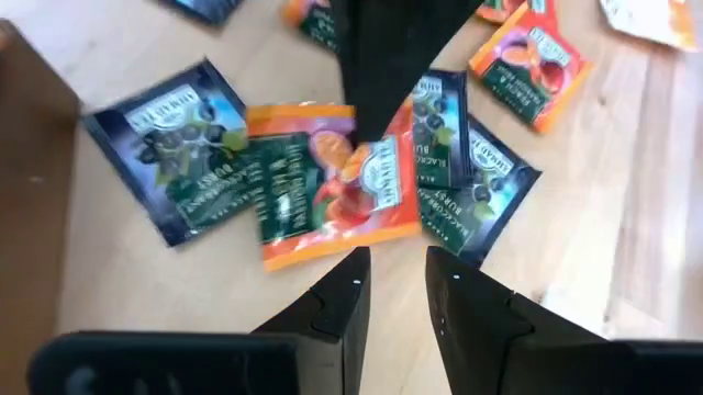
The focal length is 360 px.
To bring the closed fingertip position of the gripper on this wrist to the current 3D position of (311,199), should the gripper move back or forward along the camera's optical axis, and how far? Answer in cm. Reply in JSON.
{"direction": "forward", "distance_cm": 4.3}

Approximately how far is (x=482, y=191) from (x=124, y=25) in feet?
0.675

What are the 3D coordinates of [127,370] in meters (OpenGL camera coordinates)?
(-0.023, -0.017, -0.036)

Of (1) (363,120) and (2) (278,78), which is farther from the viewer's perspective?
(2) (278,78)

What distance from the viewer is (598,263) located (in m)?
0.203

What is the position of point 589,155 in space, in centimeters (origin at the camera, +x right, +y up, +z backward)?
(15.0, 3.0, -22.6)

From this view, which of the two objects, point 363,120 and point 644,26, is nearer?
point 363,120

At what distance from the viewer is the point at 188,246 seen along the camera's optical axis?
0.156 m

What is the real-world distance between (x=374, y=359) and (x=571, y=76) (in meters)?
0.222

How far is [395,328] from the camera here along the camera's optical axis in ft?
0.546

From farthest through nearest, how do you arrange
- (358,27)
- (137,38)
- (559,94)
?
(559,94), (137,38), (358,27)

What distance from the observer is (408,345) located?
166mm

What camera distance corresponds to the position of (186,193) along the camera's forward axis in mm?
159

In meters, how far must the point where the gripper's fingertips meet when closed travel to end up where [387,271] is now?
0.065

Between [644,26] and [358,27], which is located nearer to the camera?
[358,27]

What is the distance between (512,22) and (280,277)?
221 mm

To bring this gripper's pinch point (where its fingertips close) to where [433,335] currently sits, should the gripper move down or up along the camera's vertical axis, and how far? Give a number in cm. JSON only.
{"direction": "down", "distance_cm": 4.4}

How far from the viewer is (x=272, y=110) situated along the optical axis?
0.141m

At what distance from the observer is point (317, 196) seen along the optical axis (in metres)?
0.153

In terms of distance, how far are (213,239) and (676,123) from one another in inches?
12.52

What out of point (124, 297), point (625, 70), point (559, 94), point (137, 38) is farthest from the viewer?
point (625, 70)

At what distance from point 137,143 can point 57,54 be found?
60 mm

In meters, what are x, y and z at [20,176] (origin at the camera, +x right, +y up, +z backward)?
(-0.113, 0.009, -0.119)

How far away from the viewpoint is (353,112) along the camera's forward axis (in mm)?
146

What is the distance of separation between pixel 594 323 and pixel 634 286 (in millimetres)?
38

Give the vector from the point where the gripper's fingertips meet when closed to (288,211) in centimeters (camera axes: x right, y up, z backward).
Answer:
(-3.8, 1.5, -4.2)

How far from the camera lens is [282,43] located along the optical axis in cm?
19.7
